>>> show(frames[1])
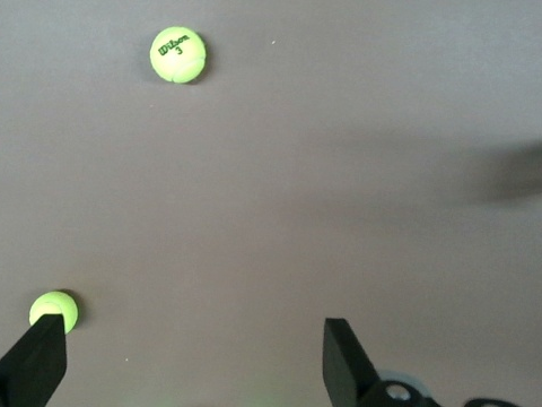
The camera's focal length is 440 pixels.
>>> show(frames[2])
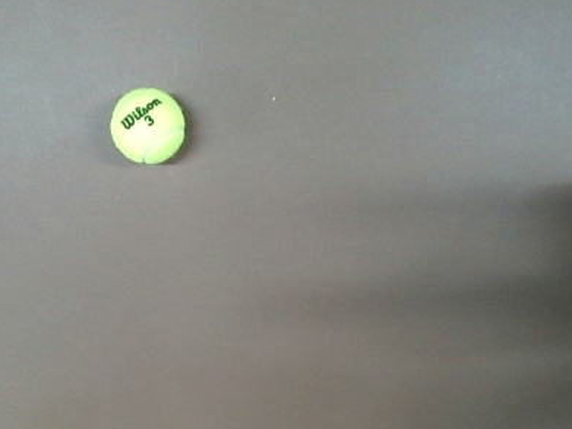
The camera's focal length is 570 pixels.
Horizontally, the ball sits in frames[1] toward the left.
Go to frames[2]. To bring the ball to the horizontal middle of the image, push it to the right.
